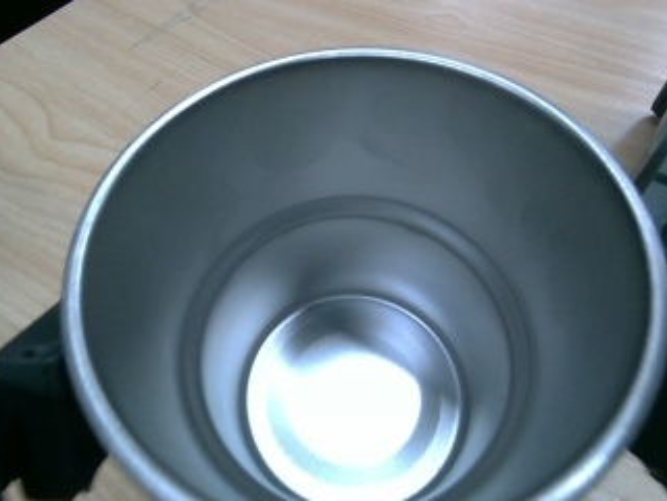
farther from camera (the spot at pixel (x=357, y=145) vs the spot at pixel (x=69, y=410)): The spot at pixel (x=357, y=145)
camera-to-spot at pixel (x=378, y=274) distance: 11 cm
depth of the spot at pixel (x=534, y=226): 7 cm
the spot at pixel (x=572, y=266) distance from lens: 7 cm
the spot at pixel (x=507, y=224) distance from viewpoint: 8 cm
